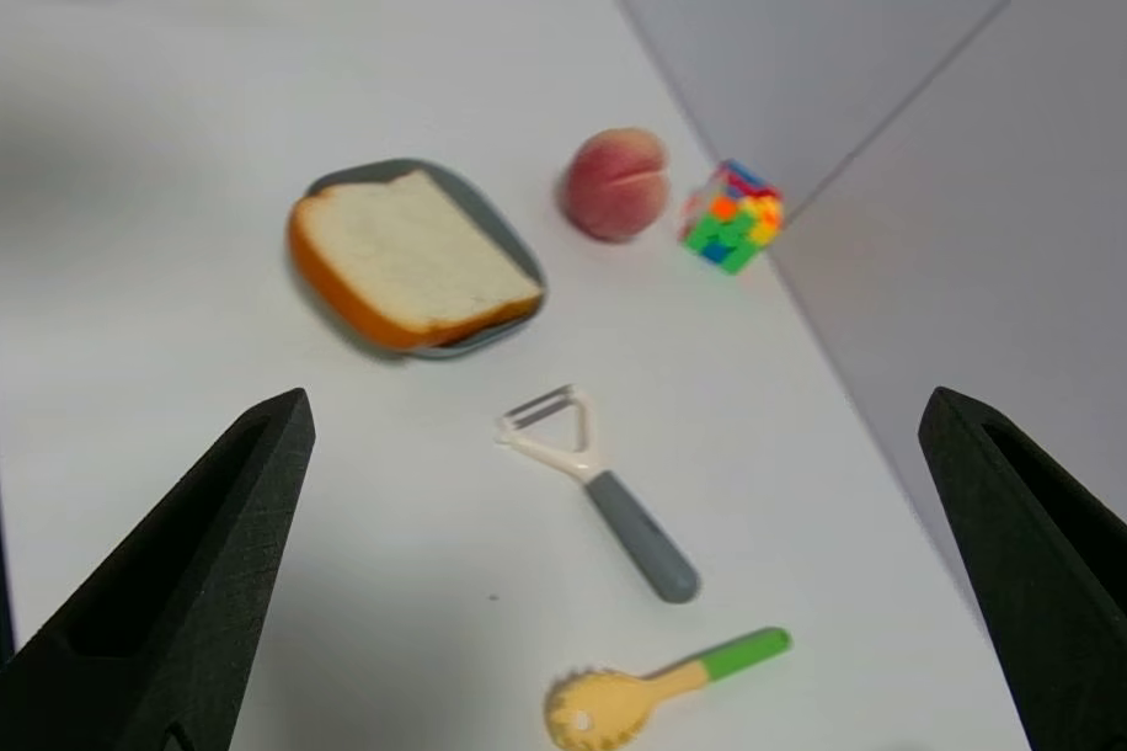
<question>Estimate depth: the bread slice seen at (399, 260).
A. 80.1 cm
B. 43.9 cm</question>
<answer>B.</answer>
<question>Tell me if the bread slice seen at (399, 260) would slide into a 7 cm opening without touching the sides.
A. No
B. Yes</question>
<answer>A.</answer>
